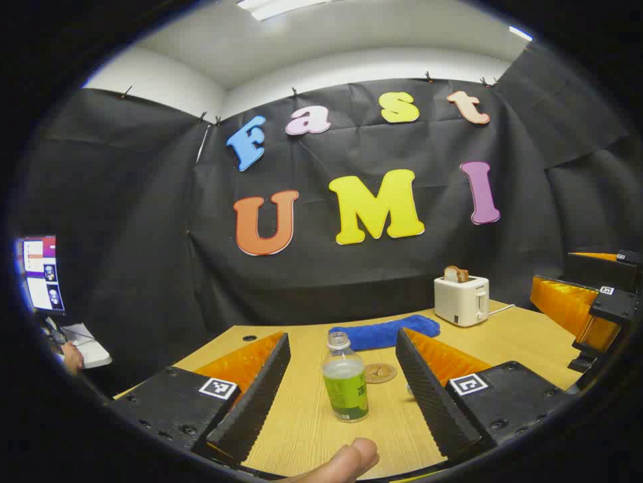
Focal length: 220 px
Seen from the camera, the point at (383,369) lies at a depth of 35 centimeters.
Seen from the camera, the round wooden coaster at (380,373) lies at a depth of 34 centimeters.
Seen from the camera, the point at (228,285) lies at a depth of 83 centimeters.
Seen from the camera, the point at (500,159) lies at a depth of 62 centimeters.
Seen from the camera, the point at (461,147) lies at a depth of 67 centimeters.
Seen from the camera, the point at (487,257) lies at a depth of 65 centimeters.
